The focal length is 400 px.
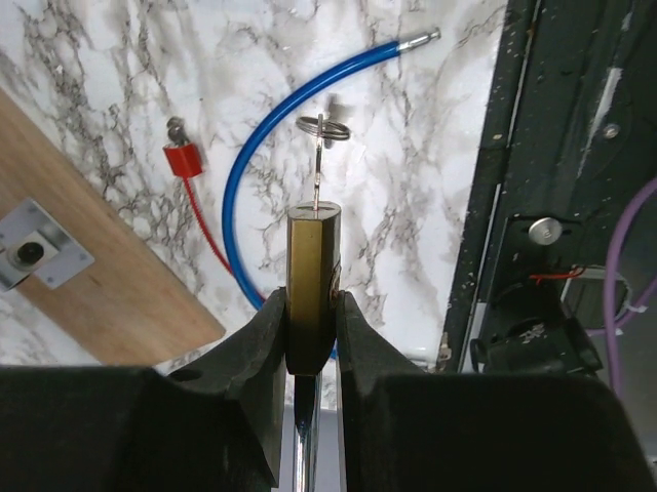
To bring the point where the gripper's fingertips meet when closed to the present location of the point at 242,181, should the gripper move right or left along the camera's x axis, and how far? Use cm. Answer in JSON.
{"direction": "left", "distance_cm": 8.5}

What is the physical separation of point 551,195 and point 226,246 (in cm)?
33.6

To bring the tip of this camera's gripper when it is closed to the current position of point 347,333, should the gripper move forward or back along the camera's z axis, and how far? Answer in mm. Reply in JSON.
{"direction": "back", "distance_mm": 49}

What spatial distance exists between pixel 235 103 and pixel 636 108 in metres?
0.34

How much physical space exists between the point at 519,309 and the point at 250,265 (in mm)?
295

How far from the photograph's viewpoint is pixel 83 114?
40.3 centimetres

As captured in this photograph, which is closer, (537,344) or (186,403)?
(186,403)

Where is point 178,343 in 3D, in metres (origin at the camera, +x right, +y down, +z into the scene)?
(-0.210, 0.128, 0.550)

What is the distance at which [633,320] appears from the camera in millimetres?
427

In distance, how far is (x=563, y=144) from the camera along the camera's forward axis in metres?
0.35

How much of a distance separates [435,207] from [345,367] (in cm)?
34.0

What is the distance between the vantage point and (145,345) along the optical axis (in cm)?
56.4

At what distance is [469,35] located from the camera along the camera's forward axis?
1.035 ft

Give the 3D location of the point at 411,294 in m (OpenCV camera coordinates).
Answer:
(0.091, 0.050, 0.460)

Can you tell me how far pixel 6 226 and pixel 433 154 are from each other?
49.9cm

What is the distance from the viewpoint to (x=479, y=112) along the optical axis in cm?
34.5

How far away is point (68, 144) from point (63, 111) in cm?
3.5

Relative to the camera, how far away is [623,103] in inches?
12.68

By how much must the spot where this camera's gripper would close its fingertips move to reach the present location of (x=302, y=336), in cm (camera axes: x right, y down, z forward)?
(-0.1, 0.4, -4.1)

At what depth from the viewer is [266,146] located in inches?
15.42

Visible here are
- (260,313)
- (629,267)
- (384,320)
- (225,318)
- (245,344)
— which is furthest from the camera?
(225,318)

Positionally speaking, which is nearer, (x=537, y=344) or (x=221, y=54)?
(x=537, y=344)

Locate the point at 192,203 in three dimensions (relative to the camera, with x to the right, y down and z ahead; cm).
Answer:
(-14.8, -5.1, 42.9)

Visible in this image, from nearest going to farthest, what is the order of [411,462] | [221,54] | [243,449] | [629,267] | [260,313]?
[411,462] → [243,449] → [260,313] → [221,54] → [629,267]

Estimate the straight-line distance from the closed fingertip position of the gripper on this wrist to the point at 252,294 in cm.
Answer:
34.6

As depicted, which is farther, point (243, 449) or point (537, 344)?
point (537, 344)

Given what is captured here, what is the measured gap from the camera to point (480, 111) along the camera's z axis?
1.129 feet
